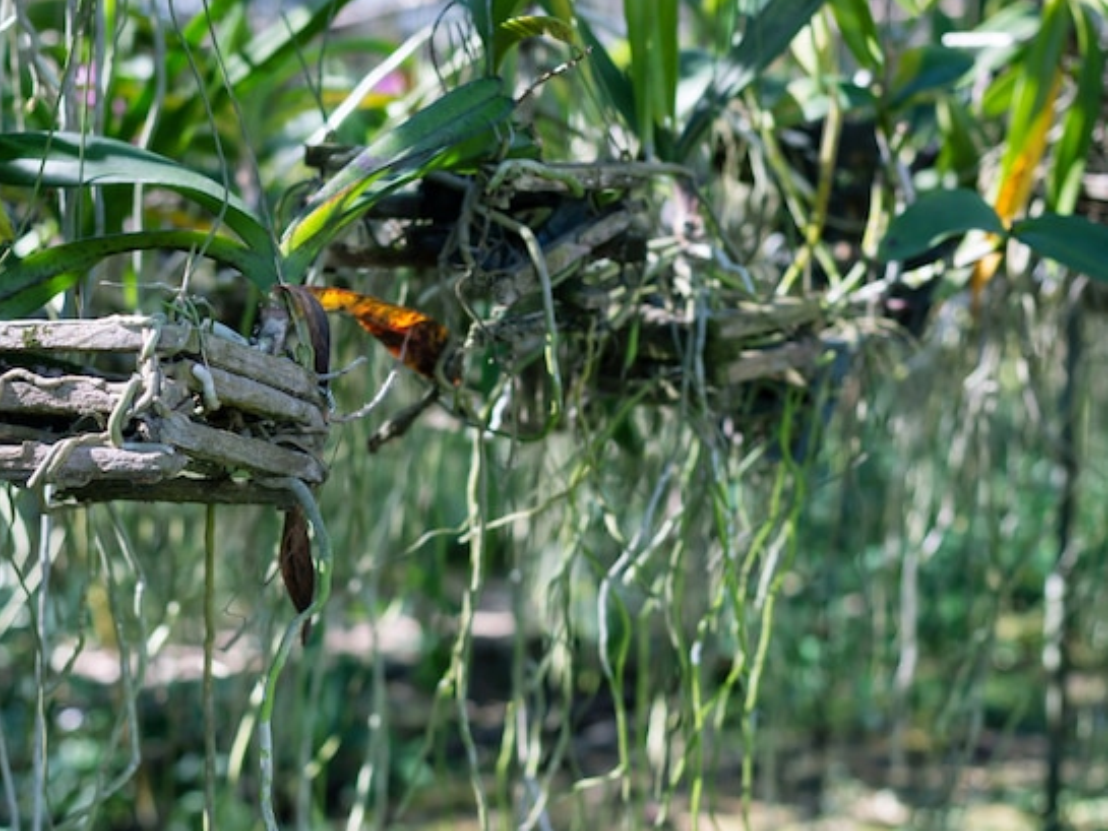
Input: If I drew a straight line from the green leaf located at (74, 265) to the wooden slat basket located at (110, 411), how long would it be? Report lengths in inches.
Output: 6.9 in.
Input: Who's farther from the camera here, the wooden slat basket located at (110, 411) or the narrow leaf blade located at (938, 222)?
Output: The narrow leaf blade.
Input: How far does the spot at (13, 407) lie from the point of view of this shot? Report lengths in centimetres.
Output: 103.6 cm.
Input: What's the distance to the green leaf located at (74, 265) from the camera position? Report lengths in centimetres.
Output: 117.0 cm.
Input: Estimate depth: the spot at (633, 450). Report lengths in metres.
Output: 1.703 m.
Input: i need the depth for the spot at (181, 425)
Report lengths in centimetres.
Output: 102.3 cm.
